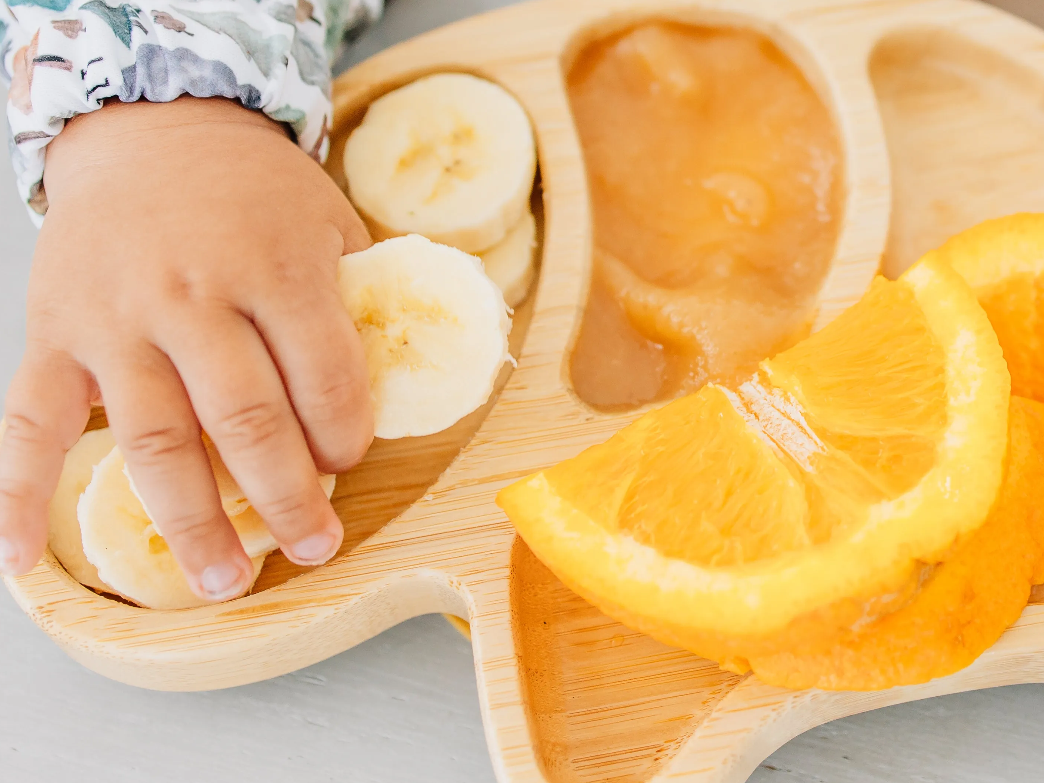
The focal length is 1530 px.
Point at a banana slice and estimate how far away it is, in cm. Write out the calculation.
Pixel: (146, 546)
Edges: (85, 539), (333, 491)
Span in pixels = sqrt((333 - 85)**2 + (539 - 491)**2) = 253 px
Real span ~ 3.9 cm
Depth = focal length * real span / span in pixels = 1530 * 3.9 / 253 = 23.6 cm
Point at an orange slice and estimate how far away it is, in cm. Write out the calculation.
Pixel: (789, 481)
Edges: (570, 588), (1003, 374)
Span in pixels = sqrt((1003 - 570)**2 + (588 - 374)**2) = 483 px
Real span ~ 7.1 cm
Depth = focal length * real span / span in pixels = 1530 * 7.1 / 483 = 22.5 cm
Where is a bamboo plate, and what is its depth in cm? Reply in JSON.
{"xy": [664, 707], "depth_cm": 23.7}
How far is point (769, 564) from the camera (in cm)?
21.6
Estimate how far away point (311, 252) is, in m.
0.245
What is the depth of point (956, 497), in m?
0.216
